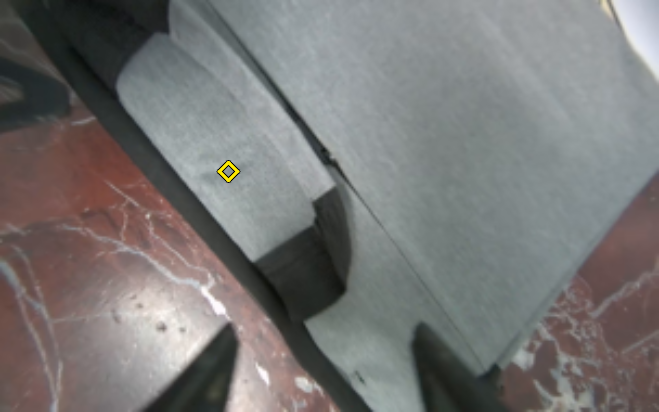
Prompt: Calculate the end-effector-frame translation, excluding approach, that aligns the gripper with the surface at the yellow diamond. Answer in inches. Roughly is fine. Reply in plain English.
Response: Jog 2 inches left and 2 inches up.

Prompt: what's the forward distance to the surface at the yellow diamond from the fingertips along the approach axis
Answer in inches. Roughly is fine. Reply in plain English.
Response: 2 inches in the pointing direction.

